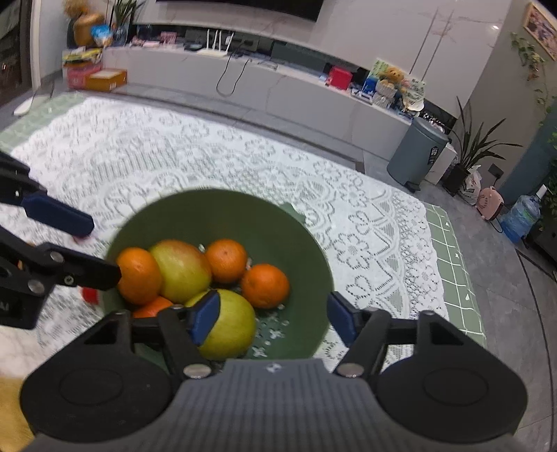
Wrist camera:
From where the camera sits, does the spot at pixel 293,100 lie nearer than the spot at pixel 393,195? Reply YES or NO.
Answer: NO
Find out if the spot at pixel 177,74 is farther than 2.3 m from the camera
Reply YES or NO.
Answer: NO
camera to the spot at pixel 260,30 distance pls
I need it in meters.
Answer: 1.41 m
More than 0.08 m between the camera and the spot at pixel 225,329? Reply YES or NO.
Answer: YES
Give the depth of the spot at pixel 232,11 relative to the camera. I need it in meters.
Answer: 1.33 m
